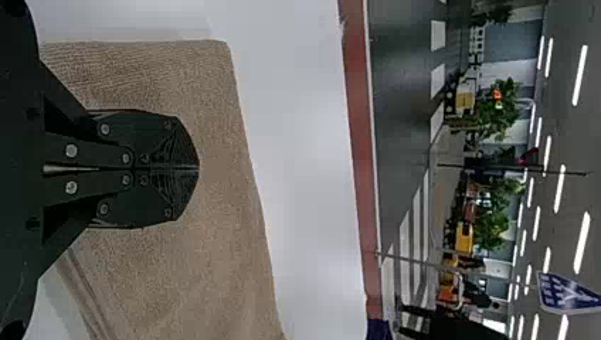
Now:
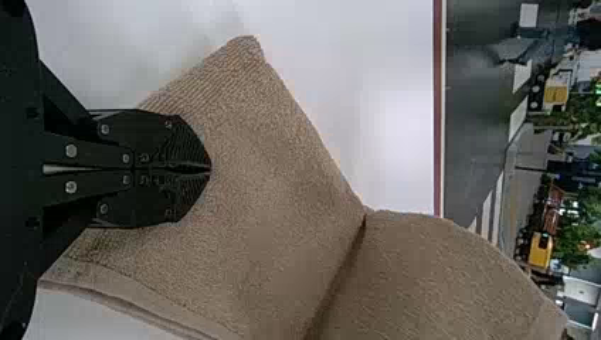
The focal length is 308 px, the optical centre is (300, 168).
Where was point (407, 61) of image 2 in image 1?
[297, 60]
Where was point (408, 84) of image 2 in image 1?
[300, 79]
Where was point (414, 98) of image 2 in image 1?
[307, 91]
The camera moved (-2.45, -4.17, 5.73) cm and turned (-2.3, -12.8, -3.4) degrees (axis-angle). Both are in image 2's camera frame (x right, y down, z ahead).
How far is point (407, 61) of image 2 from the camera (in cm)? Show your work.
Same point in image 1: (297, 60)
Lens distortion: small
Corrected for the turn = (297, 60) rotated by (2.3, 12.8, 3.4) degrees = (374, 45)
Disparity in x = 374 - 407 = -33 px
Pixels from centre = 374 - 300 = 74 px
Depth = (focal length * move right - pixels from centre * move ahead) / disparity = (308 * (-2.45) - 74 * 5.73) / (-33) = (-754.6 - 424.02) / (-33) = -1178.62 / (-33) = 35.7 cm
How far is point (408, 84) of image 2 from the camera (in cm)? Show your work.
Same point in image 1: (300, 79)
Lens distortion: small
Corrected for the turn = (300, 79) rotated by (2.3, 12.8, 3.4) degrees = (376, 65)
Disparity in x = 376 - 408 = -32 px
Pixels from centre = 376 - 300 = 76 px
Depth = (focal length * move right - pixels from centre * move ahead) / disparity = (308 * (-2.45) - 76 * 5.73) / (-32) = (-754.6 - 435.48) / (-32) = -1190.08 / (-32) = 37.2 cm
